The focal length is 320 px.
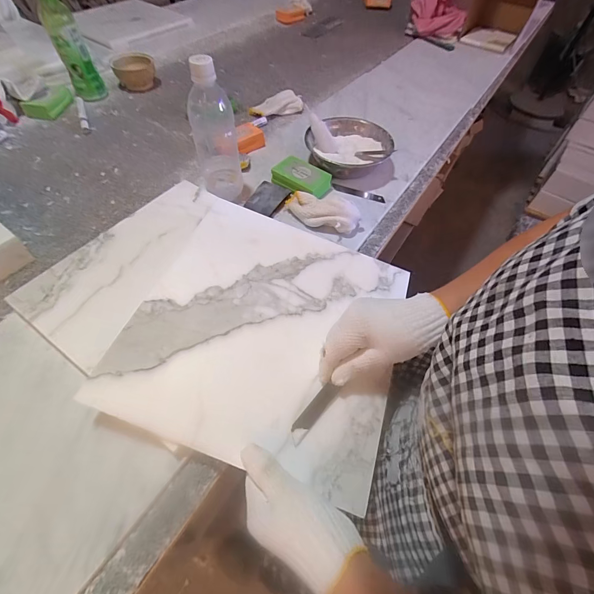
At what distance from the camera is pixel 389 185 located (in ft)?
1.900

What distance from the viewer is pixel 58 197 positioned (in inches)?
21.85

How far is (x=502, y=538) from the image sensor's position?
0.499 feet

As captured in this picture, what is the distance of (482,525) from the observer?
0.537 feet

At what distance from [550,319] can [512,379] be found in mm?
36

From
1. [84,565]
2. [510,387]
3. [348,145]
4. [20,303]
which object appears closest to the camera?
[510,387]

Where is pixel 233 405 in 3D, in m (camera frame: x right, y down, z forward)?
(-0.067, 0.114, 0.345)

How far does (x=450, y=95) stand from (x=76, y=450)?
3.418 ft

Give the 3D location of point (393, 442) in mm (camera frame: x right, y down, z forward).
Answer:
(107, 161, 357)

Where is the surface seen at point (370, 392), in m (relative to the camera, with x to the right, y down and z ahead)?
(0.084, 0.109, 0.368)

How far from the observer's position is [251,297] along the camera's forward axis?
39.8 centimetres

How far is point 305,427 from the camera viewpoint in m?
0.335

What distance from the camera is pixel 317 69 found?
0.866 m

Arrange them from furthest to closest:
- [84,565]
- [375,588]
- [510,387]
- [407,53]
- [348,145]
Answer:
1. [407,53]
2. [348,145]
3. [84,565]
4. [375,588]
5. [510,387]

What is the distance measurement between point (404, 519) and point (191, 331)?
0.287 m

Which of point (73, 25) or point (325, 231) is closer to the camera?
point (325, 231)

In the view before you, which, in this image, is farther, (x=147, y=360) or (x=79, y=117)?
(x=79, y=117)

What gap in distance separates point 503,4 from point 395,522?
143.5 centimetres

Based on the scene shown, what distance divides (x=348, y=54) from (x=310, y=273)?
88.3 cm

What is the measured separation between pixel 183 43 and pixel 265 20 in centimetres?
31.5

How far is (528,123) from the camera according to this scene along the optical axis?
214.5cm

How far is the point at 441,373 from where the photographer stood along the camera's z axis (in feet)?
0.838

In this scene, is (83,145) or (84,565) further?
(83,145)
